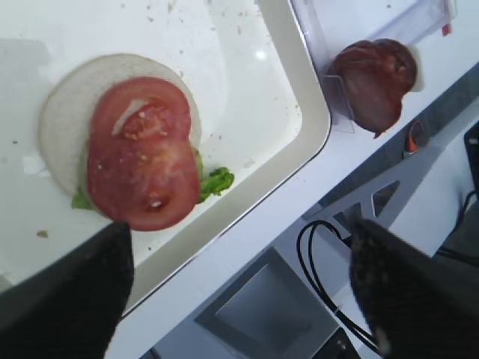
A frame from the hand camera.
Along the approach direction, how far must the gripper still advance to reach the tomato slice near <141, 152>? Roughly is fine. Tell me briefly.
The tomato slice near <141, 152>: 0.10 meters.

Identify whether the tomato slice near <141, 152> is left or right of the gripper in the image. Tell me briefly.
Looks like left.

